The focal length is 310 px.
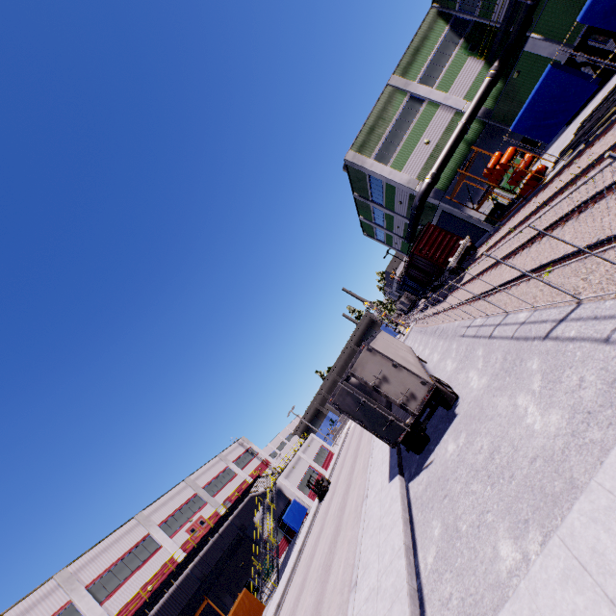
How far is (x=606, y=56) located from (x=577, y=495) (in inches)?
984

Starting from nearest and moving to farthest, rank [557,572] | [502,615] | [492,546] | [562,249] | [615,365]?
[557,572]
[502,615]
[615,365]
[492,546]
[562,249]

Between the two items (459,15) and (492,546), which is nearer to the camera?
(492,546)

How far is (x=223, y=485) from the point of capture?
42.6 meters

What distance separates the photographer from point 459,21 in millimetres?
28438

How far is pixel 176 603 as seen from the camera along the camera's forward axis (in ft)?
88.5

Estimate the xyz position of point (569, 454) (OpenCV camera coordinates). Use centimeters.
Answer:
(427, 240, 503)

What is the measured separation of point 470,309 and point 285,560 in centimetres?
3058

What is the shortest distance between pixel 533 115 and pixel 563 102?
136 centimetres

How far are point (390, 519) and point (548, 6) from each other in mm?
27298

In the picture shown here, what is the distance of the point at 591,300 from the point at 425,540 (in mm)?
6835

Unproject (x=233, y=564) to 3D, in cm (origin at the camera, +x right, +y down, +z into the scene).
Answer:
(-800, 2751, 3303)

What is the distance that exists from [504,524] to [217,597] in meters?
35.3

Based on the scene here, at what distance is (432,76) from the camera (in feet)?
94.2

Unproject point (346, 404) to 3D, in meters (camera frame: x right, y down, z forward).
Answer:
(1.39, 3.53, 11.25)

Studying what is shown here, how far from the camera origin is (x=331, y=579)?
41.7 ft

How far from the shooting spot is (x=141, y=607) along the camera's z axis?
74.3 ft

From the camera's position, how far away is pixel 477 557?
5.68 metres

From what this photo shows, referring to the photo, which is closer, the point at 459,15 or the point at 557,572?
the point at 557,572

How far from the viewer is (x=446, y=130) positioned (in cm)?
2795

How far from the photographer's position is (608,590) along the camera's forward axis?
297 cm

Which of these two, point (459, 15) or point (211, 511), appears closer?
point (459, 15)

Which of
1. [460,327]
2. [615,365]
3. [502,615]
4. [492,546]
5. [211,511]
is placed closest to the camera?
[502,615]
